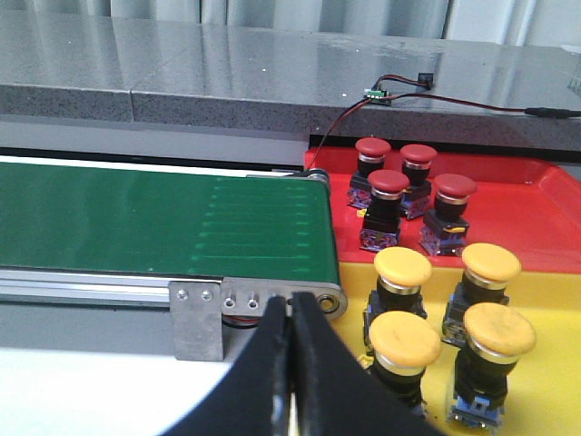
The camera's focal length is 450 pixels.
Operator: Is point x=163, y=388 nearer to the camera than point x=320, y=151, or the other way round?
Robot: point x=163, y=388
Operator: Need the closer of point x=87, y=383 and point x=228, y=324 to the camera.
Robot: point x=87, y=383
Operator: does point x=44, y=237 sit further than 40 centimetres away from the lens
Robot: no
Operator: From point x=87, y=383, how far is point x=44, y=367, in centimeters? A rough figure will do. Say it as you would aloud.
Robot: three centimetres
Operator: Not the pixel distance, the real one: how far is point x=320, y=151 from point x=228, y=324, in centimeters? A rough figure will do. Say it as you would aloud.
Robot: thirty centimetres
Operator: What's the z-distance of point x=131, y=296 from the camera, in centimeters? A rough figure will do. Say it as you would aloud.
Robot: twenty-nine centimetres
